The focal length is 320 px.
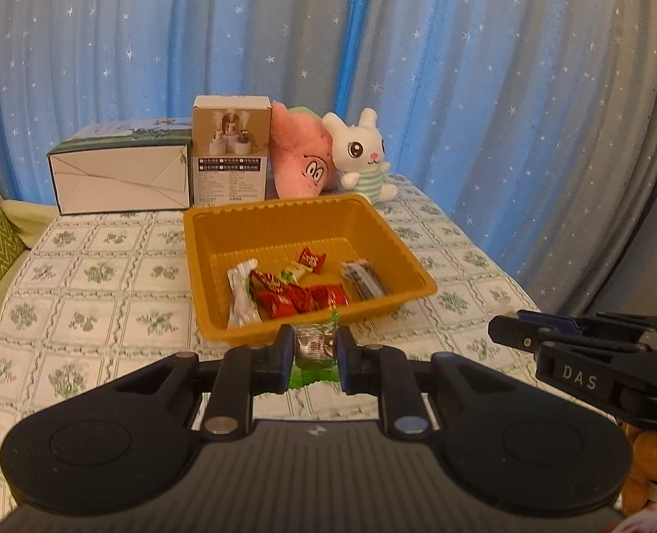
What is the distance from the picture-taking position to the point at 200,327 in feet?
0.908

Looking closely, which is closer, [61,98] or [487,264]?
[487,264]

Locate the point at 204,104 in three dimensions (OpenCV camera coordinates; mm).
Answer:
(-203, -265, 457)

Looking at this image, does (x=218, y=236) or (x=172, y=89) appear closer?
(x=218, y=236)

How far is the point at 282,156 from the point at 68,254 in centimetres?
41.1

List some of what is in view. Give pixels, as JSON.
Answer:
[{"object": "green wrapper", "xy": [314, 350]}]

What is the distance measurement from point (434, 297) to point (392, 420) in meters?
0.423

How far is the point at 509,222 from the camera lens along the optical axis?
986mm

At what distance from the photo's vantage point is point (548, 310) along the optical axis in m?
1.112

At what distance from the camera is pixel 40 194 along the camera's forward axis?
828 millimetres

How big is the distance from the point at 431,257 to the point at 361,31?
1.725ft

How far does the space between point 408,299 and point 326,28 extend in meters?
0.601

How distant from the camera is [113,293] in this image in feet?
1.158

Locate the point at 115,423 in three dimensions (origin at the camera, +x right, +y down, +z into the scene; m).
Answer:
(-0.045, 0.034, 0.052)

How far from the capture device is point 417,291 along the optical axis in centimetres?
36.8

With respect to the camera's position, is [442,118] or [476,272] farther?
[442,118]

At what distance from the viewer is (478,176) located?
34.45 inches

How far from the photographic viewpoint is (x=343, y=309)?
32.6 cm
